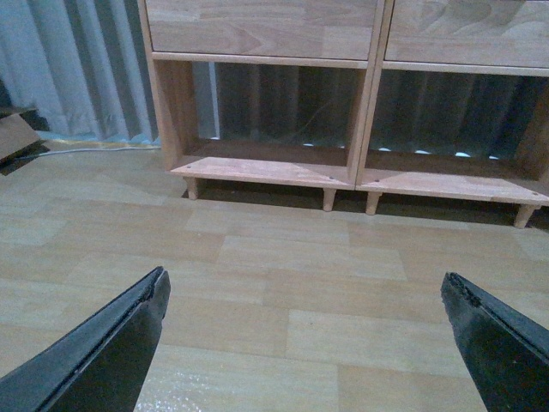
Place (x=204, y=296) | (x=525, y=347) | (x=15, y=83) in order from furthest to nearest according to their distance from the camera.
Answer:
(x=15, y=83) → (x=204, y=296) → (x=525, y=347)

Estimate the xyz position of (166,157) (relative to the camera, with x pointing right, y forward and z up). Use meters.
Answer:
(-0.338, 1.079, 0.168)

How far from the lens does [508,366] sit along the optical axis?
0.252 feet

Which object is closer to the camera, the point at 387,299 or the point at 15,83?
the point at 387,299

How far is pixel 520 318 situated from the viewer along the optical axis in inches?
3.11

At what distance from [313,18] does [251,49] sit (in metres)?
0.167

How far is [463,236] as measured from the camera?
1.001 m

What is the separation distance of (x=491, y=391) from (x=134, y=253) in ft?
3.047

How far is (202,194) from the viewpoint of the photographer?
117.2 centimetres

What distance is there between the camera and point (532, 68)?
804 millimetres

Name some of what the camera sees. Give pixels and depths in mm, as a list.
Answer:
- floor (283,283): 829 mm

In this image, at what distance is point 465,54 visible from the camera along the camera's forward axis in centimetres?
80.9

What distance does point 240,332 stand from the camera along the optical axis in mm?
712

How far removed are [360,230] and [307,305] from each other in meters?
0.339

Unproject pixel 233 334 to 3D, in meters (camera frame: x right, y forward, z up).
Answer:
(-0.084, 0.710, -0.256)

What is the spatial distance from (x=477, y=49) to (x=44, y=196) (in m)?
1.340

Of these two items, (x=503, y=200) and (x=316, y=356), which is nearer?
(x=316, y=356)

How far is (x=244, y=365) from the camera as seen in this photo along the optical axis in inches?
25.75
